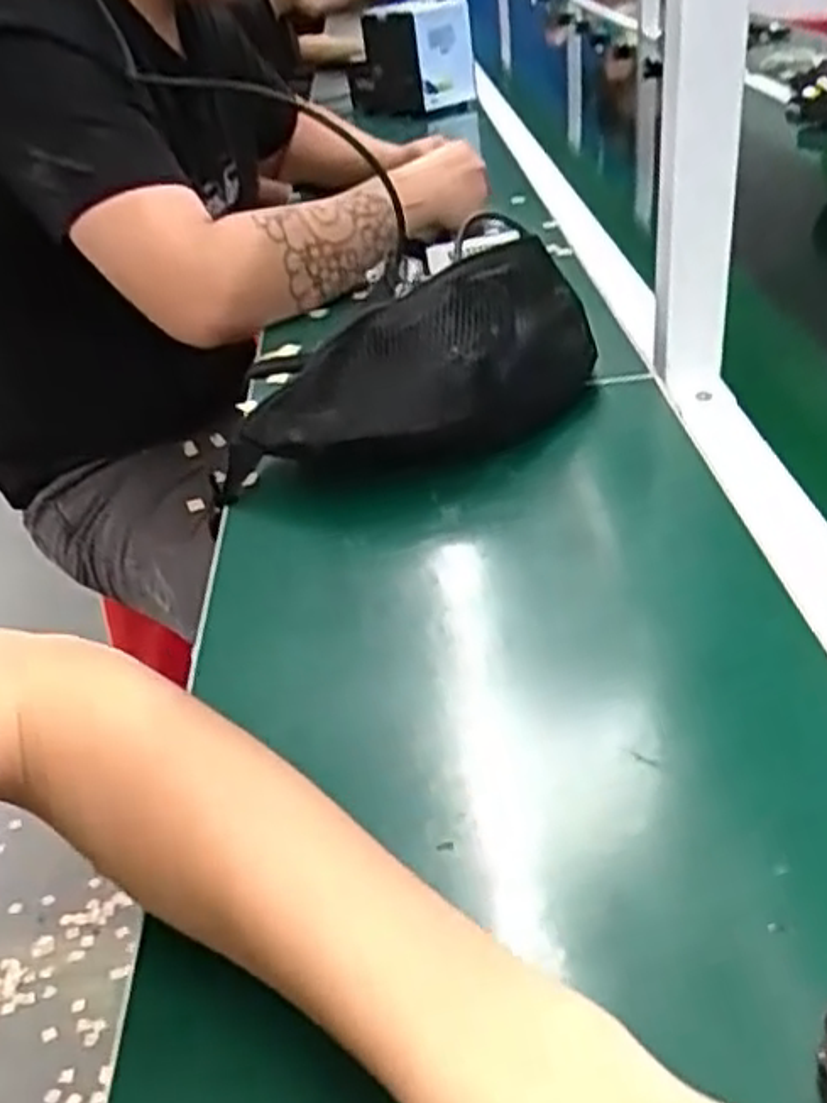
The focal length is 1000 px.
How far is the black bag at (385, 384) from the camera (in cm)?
64.7
